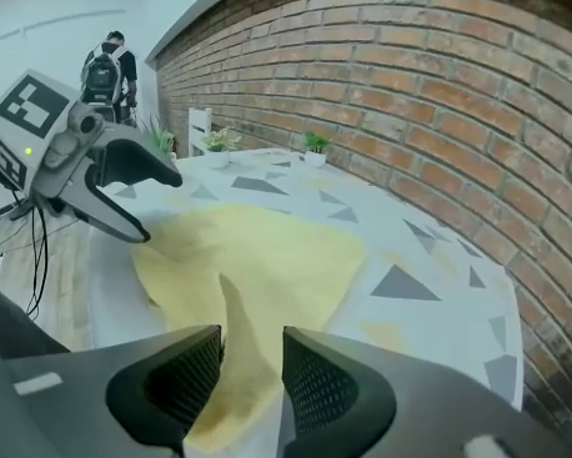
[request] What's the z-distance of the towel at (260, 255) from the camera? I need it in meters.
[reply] 0.219
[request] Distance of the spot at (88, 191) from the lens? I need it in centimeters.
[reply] 11.1
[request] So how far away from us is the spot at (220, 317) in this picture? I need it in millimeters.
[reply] 145
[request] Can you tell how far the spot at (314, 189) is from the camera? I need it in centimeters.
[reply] 40.7
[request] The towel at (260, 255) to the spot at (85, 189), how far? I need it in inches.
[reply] 7.7
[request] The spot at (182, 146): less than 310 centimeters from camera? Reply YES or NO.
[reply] YES.
